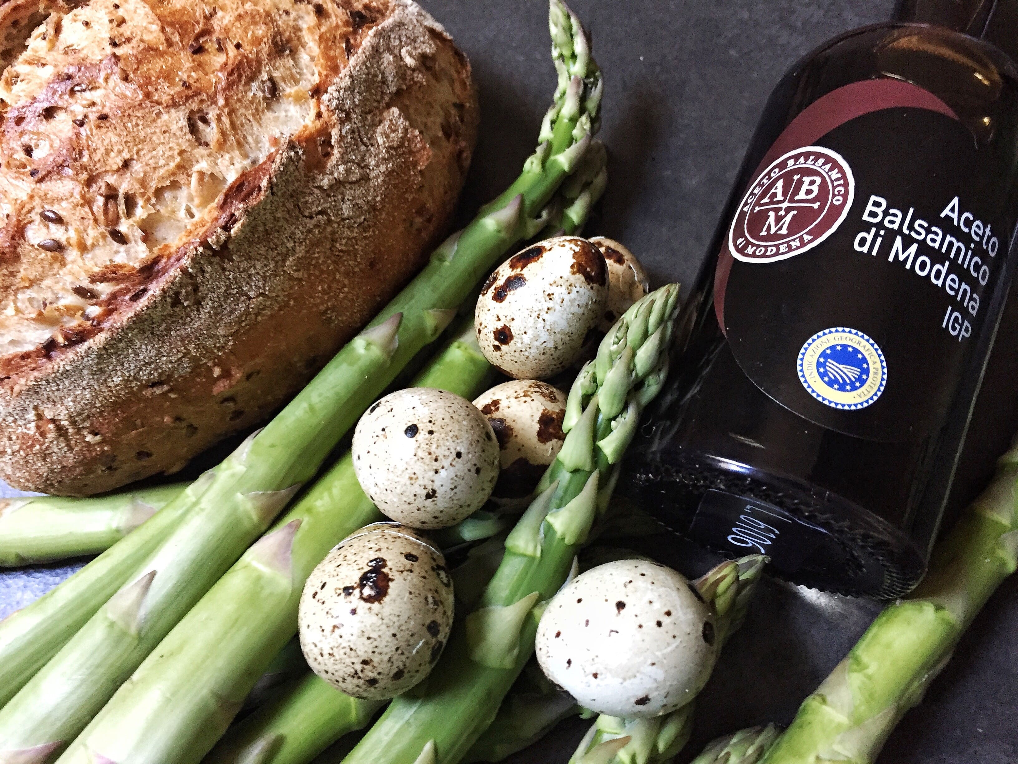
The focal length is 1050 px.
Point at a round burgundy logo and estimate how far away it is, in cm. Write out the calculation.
Position in the image: (792, 206)
Opposite edges: (733, 256), (844, 160)
Apparent size = √((844 - 733)² + (256 - 160)²) = 147 px
Physical size ≈ 2.7 cm
Distance = focal length × physical size / apparent size = 1050 × 2.7 / 147 = 19.3 cm
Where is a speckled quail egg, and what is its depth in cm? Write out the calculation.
Position in the image: (628, 640)
Opposite edges: (539, 634), (714, 644)
Apparent size = √((714 - 539)² + (644 - 634)²) = 175 px
Physical size ≈ 3.0 cm
Distance = focal length × physical size / apparent size = 1050 × 3.0 / 175 = 18.0 cm
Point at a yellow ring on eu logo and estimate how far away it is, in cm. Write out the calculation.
Position in the image: (842, 368)
Opposite edges: (800, 350), (884, 386)
Apparent size = √((884 - 800)² + (386 - 350)²) = 91 px
Physical size ≈ 1.6 cm
Distance = focal length × physical size / apparent size = 1050 × 1.6 / 91 = 18.5 cm
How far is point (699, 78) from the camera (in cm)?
26.1
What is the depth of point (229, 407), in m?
0.226
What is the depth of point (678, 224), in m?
0.257
